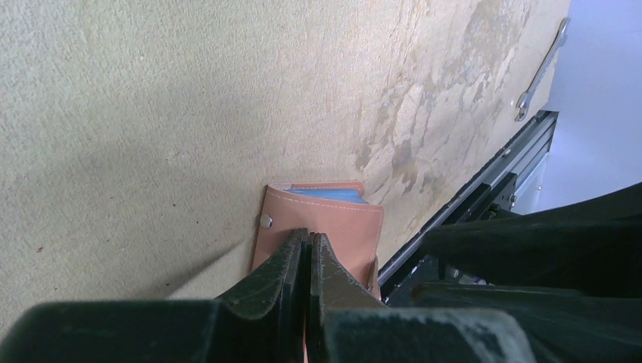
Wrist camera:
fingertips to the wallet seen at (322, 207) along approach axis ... 16 mm.
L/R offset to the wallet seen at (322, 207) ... 6 mm right.
